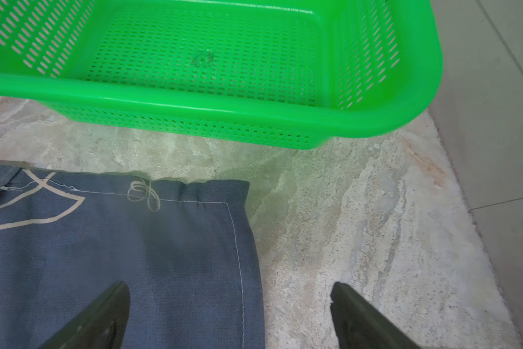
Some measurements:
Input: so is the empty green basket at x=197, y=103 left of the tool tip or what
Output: yes
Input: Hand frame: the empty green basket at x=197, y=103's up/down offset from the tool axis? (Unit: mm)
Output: 61 up
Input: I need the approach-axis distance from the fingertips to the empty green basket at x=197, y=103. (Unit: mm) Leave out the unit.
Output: 74
